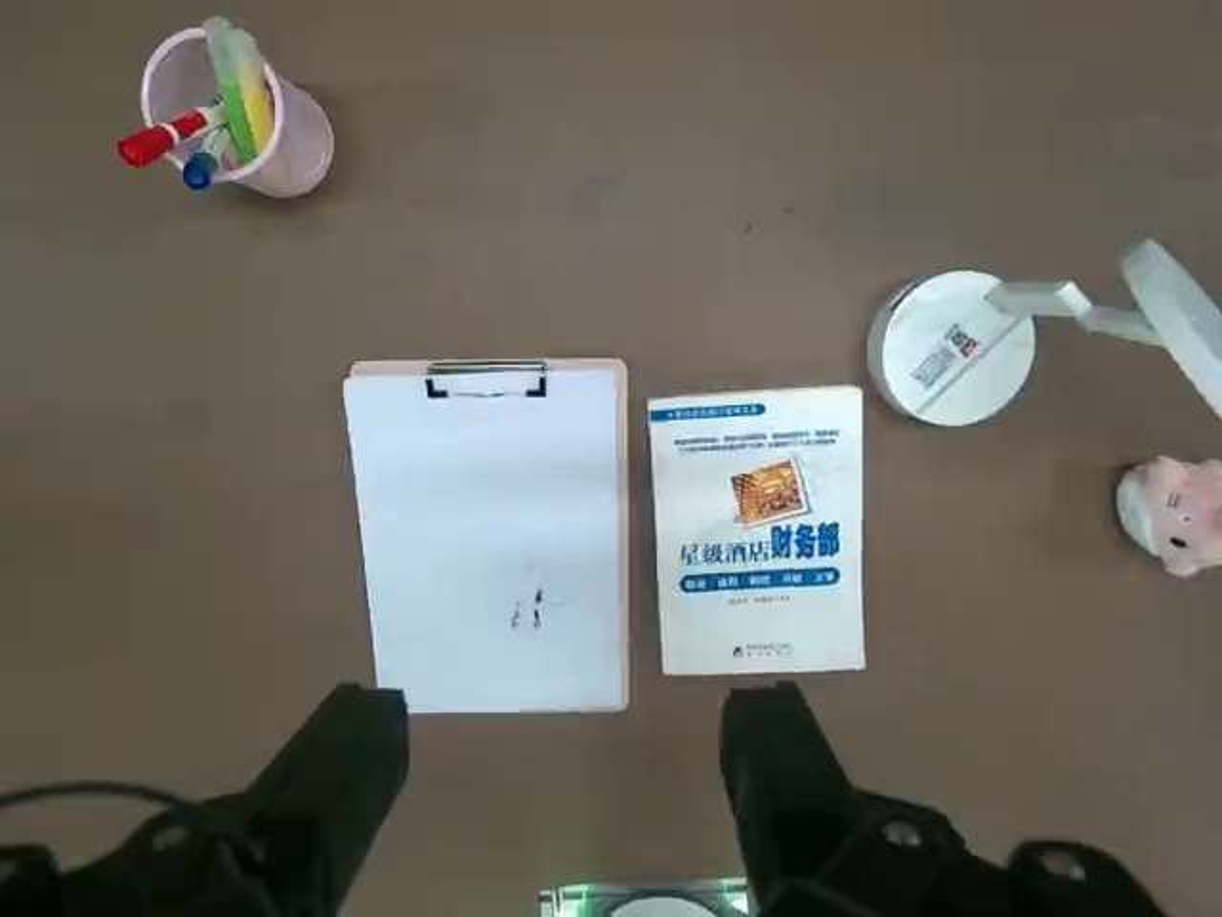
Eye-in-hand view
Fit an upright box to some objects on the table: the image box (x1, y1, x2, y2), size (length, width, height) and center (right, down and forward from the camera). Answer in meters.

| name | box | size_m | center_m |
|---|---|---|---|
| white book | [649, 386, 865, 674] | [0.241, 0.171, 0.015] | [0.123, 0.065, 0.614] |

